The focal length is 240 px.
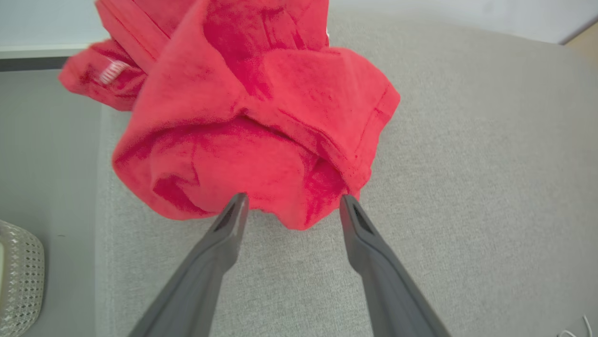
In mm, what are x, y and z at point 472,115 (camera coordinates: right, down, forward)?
(198, -60, 268)

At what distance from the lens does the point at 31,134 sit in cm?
50.0

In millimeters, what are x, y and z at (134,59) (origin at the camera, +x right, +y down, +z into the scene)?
(-101, -66, 143)

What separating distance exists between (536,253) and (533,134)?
0.147 m

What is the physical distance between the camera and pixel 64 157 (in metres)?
0.485

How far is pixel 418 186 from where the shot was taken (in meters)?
0.216

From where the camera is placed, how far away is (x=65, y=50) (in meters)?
0.522

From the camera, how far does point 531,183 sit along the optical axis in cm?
23.7

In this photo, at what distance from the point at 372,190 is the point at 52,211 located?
1.967ft

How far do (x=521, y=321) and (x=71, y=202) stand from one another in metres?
0.711

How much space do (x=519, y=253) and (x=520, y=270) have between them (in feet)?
0.051

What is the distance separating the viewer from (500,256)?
20.0 cm

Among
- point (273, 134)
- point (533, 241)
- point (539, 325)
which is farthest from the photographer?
point (533, 241)

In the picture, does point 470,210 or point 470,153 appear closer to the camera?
point 470,210

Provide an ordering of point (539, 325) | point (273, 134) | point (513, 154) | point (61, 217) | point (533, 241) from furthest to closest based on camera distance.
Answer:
point (61, 217) → point (513, 154) → point (533, 241) → point (539, 325) → point (273, 134)

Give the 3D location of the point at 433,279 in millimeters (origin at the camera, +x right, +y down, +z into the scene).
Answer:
(111, 91, 185)

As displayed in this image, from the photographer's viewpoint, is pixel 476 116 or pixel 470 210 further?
pixel 476 116

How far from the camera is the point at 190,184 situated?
0.128 metres

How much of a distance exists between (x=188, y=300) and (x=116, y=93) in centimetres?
14.9

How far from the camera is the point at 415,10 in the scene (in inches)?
21.62

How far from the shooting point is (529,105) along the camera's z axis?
0.964 feet

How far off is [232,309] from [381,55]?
0.306 metres

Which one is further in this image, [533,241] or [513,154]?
[513,154]
